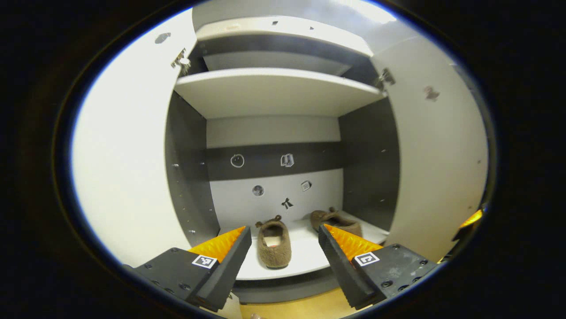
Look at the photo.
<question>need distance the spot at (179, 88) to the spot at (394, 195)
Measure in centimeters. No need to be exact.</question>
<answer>That's roughly 57 cm.</answer>
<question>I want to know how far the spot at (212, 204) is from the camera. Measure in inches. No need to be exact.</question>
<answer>About 16 in from the camera.</answer>
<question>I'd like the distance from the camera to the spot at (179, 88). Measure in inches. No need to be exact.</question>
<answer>The spot at (179, 88) sits about 7 in away.</answer>
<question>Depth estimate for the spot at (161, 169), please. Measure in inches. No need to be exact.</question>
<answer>Estimated at 6 in.</answer>
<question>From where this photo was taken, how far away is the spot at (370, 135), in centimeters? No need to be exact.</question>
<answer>About 35 cm from the camera.</answer>
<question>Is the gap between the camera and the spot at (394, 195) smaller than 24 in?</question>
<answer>Yes</answer>
